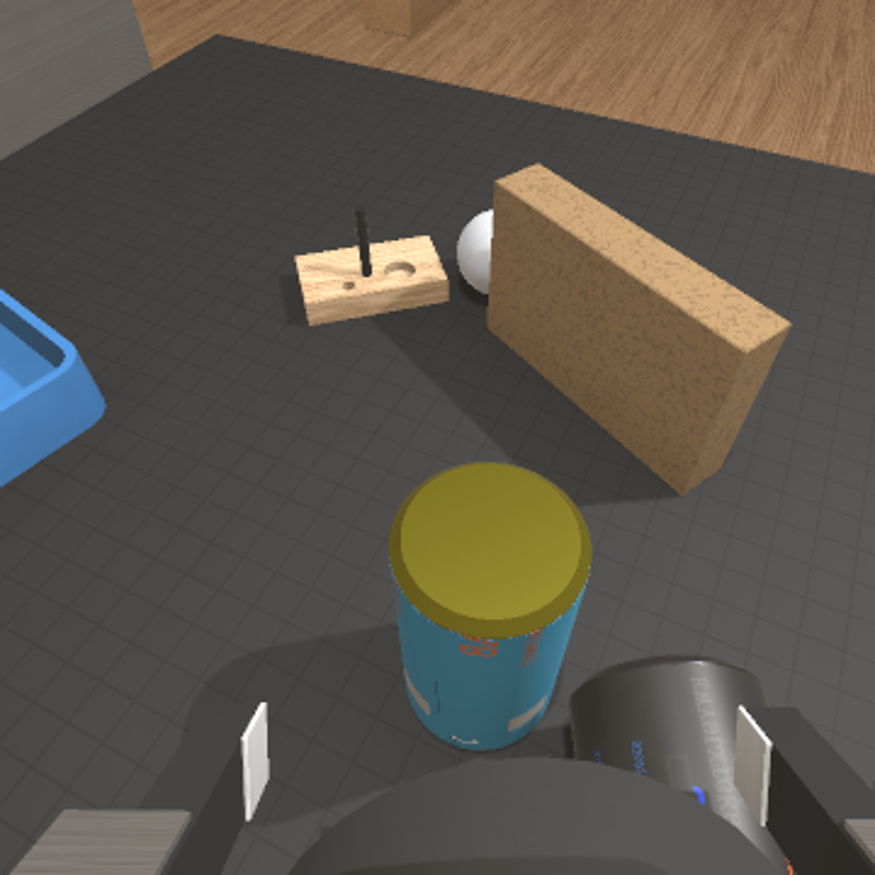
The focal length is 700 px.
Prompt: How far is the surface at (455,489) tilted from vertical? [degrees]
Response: 90°

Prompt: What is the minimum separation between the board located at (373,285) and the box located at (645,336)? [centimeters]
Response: 3.8 cm

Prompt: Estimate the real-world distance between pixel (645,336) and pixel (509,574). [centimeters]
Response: 17.8 cm

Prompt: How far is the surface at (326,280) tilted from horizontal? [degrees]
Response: 0°

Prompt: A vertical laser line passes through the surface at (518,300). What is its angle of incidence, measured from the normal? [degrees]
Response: 90°

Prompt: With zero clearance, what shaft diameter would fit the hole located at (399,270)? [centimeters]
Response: 2.1 cm

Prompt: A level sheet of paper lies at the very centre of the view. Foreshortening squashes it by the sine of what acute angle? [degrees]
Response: 50°

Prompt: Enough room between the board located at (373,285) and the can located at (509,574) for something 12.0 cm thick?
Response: yes

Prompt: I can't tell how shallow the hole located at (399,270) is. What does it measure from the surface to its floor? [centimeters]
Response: 0.8 cm

